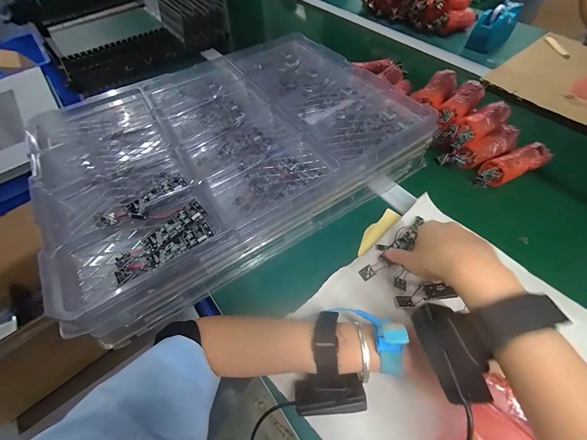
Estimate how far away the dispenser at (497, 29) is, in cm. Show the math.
Edge pixels: (509, 0), (480, 52)
Actual span ≈ 15.7 cm
Span in the image = √((509 - 480)² + (52 - 0)²) = 60 px
Focal length ≈ 260 px
Distance from the camera = focal length × actual span / span in the image = 260 × 15.7 / 60 = 68.0 cm
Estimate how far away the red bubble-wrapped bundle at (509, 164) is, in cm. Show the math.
Edge pixels: (474, 182), (547, 148)
Actual span ≈ 13.3 cm
Span in the image = √((547 - 474)² + (182 - 148)²) = 81 px
Distance from the camera = focal length × actual span / span in the image = 260 × 13.3 / 81 = 42.7 cm
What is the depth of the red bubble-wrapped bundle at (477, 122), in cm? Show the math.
Edge pixels: (451, 140), (510, 109)
Actual span ≈ 11.3 cm
Span in the image = √((510 - 451)² + (140 - 109)²) = 67 px
Distance from the camera = focal length × actual span / span in the image = 260 × 11.3 / 67 = 43.9 cm
